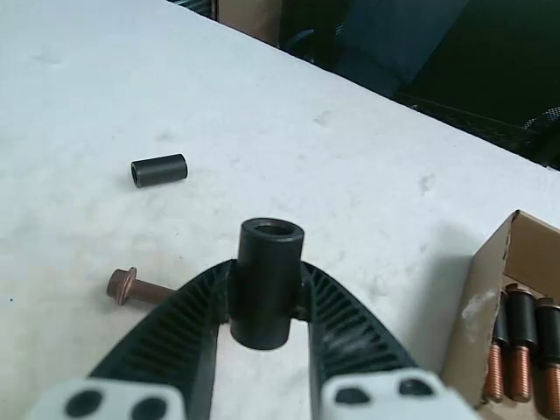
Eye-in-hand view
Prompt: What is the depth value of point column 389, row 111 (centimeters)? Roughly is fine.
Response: Around 41 cm.

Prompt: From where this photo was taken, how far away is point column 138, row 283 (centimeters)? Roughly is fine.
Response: Depth: 20 cm.

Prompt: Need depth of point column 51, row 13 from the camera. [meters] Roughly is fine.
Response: Around 0.41 m.

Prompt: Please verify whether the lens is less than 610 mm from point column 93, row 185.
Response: yes

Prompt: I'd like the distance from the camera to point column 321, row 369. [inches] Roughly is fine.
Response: About 3 in from the camera.

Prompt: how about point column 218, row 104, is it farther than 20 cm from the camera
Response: yes

